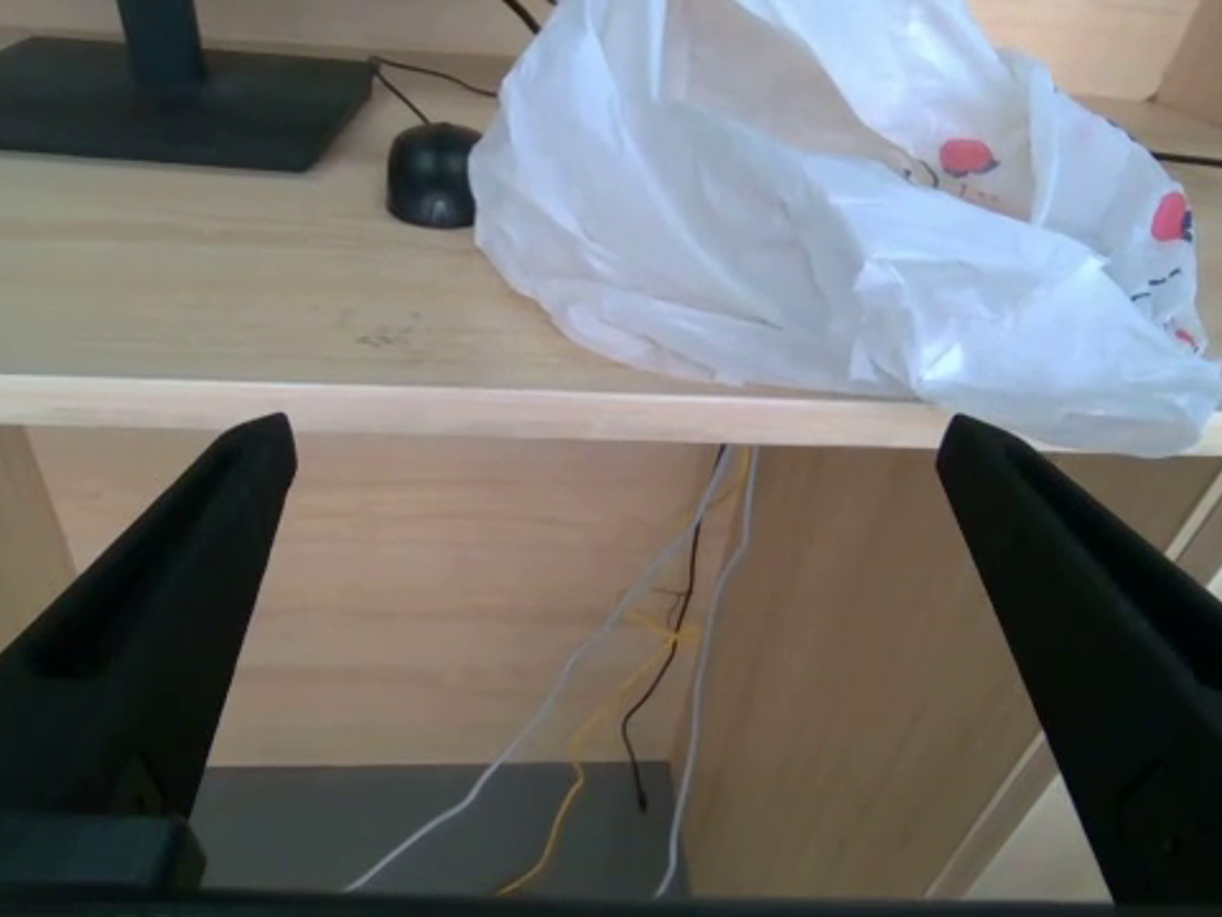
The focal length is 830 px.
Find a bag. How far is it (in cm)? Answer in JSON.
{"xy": [843, 205], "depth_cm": 19.9}
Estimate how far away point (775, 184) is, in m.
0.221
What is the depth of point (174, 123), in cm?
41.5
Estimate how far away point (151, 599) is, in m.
0.089
